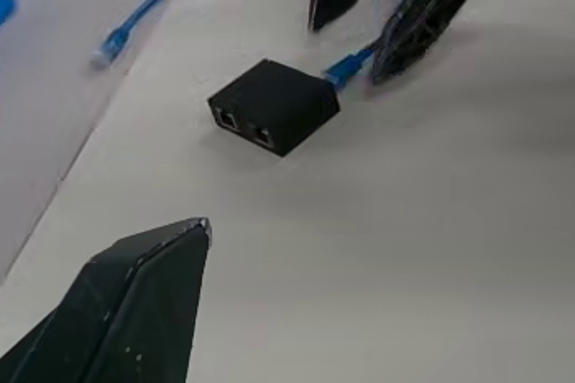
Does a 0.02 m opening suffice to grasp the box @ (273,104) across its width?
No
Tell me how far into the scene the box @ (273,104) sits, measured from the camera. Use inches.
That's 12.9 in.
